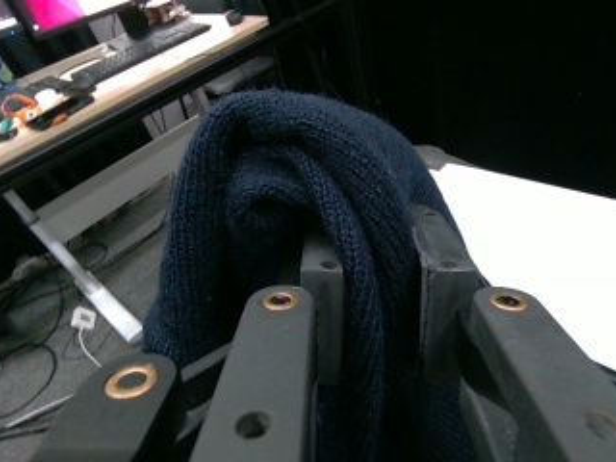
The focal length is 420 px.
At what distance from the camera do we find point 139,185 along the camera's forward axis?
1.800 metres

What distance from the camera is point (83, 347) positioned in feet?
5.055

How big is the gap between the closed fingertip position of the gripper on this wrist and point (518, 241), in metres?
0.496

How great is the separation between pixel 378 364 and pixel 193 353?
46mm

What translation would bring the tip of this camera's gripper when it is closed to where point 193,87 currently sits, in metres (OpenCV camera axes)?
(-0.322, -0.391, 1.030)

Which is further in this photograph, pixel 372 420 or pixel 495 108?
pixel 495 108

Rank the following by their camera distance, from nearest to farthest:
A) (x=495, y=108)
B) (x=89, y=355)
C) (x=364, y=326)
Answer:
(x=364, y=326) < (x=495, y=108) < (x=89, y=355)

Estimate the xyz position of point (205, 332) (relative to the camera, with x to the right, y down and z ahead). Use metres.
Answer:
(-0.025, 0.025, 0.105)

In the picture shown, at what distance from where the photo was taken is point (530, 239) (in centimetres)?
53.1

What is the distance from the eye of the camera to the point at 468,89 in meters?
1.306

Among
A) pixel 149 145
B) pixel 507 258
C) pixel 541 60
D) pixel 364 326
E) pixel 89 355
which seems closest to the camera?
pixel 364 326

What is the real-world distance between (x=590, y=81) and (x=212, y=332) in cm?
127.7

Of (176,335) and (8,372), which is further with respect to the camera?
(8,372)

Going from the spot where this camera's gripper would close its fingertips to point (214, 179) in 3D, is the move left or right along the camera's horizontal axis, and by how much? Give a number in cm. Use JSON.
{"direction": "left", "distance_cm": 4.0}

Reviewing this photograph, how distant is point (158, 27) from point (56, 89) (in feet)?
1.613

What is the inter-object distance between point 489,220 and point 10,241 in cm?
204.9

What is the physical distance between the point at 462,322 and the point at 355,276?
24 mm

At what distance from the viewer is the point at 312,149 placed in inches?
3.70

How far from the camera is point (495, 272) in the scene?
1.658ft

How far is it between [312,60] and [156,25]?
629mm

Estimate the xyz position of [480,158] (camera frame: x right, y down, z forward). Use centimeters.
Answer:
(61.5, -25.7, 144.3)

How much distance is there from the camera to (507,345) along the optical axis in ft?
0.205

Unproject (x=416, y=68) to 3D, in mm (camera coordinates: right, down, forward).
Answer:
(374, -558, 1403)

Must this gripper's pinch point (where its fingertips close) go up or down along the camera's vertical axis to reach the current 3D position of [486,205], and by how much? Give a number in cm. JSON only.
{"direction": "up", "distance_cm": 4.6}

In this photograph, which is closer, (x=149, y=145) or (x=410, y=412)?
(x=410, y=412)

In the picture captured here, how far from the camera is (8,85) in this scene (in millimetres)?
1404

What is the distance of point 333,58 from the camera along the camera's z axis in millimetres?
1457
